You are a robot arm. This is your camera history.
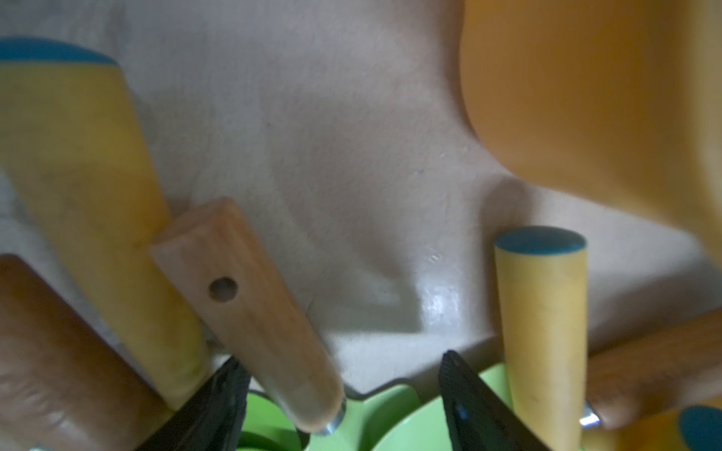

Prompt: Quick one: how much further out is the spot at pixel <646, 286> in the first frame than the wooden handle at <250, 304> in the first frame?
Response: 3.7 centimeters

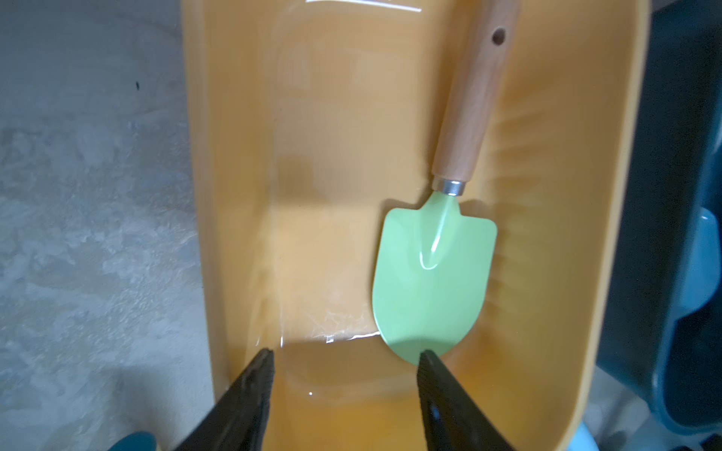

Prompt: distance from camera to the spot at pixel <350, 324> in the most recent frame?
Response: 15.4 centimeters

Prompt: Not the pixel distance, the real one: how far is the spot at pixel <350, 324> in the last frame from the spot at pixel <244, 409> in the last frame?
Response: 8.9 centimeters

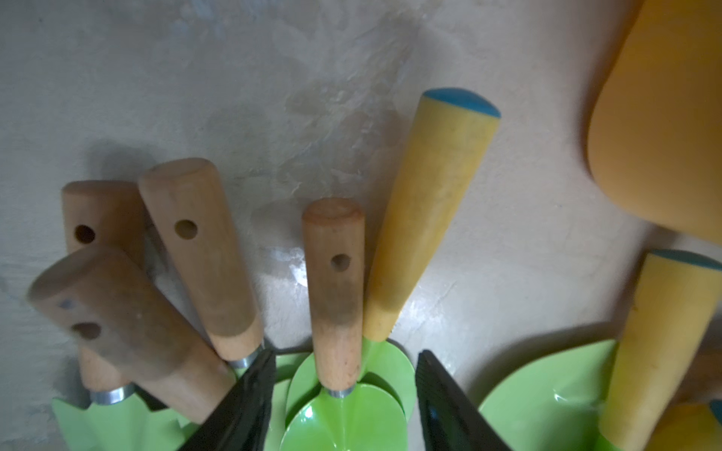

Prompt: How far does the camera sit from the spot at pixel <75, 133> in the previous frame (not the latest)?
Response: 11.8 centimeters

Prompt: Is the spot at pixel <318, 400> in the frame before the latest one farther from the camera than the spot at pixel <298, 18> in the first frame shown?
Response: yes

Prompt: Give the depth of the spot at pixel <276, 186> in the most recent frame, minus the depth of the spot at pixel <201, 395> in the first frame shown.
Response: 4.1 centimeters

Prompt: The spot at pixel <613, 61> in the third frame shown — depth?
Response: 10.7 centimeters

